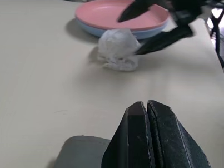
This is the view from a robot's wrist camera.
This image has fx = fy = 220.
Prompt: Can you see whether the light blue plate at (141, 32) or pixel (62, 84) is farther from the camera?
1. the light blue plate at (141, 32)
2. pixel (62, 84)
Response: 1

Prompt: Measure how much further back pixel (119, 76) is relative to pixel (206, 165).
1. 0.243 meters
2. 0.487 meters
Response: 1

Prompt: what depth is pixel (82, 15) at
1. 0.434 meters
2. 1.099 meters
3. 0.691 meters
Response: 1

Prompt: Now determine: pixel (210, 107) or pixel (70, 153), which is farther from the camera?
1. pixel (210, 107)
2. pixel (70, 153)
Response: 1

